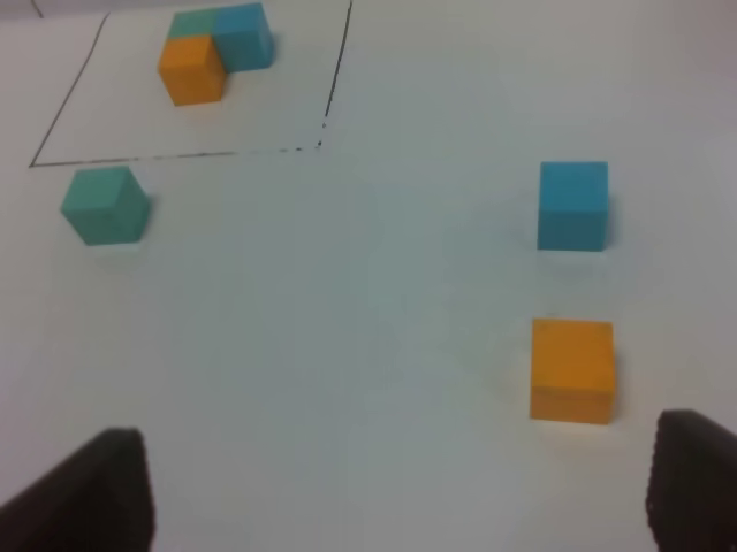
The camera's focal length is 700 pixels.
Tell me how wide the teal cube @ x=105, y=206 is. Answer in a sentence.
=> From the image, the width of the teal cube @ x=105, y=206 is estimated at 6.1 centimeters.
i wonder if the orange cube @ x=572, y=370 is wider than 2.1 centimeters
=> Yes
please estimate depth for the framed template
Answer in a sentence.
=> Relative to the camera, the framed template sits at a depth of 55.2 centimeters.
